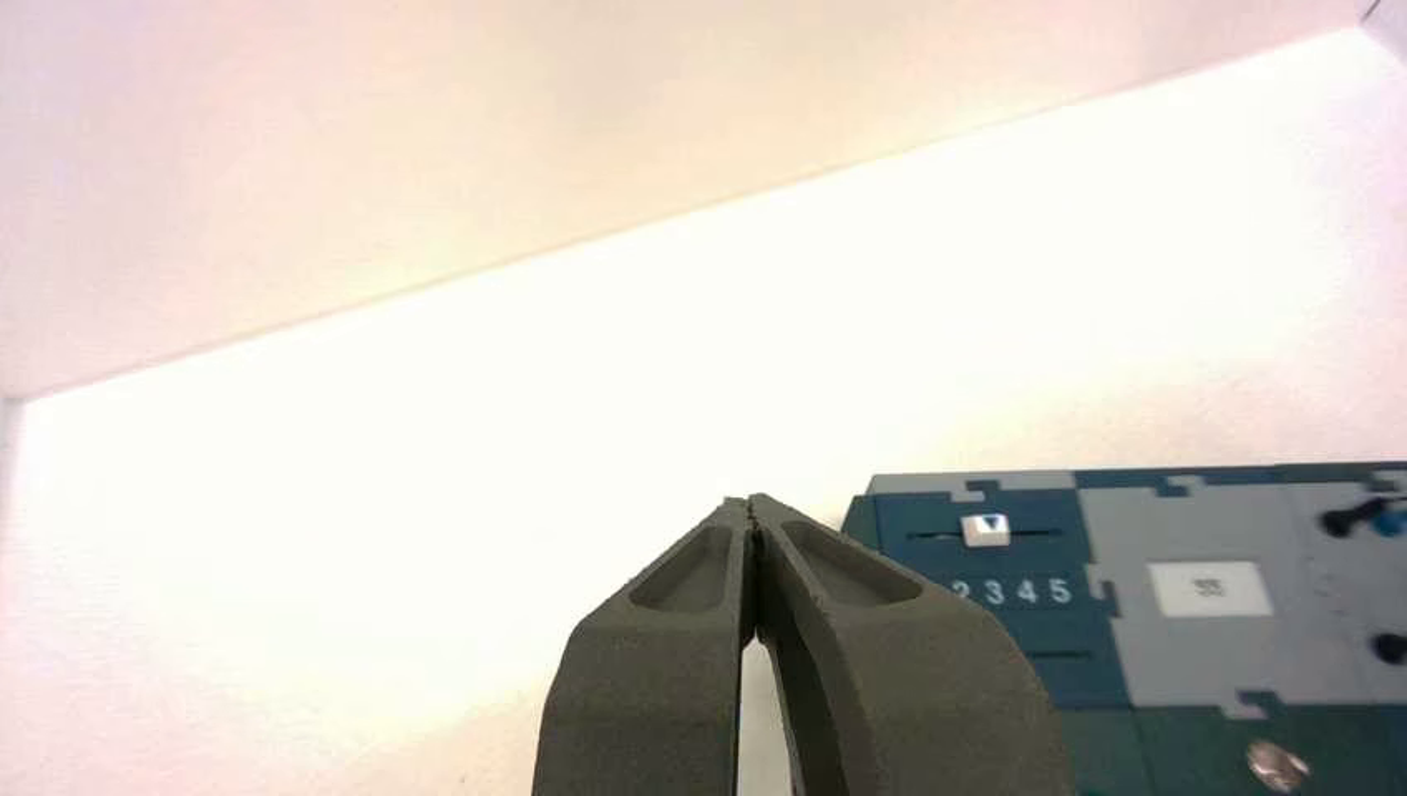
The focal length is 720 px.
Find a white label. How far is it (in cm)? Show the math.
Location: (1198, 587)
Edges: (1153, 588), (1265, 588)
Size in pixels = 1265 - 1153 = 112 px
Real size ~ 5.2 cm
Distance = focal length * real size / size in pixels = 720 * 5.2 / 112 = 33.4 cm
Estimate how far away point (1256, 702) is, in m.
0.315
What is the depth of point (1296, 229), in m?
0.540
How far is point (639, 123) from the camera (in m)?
0.484
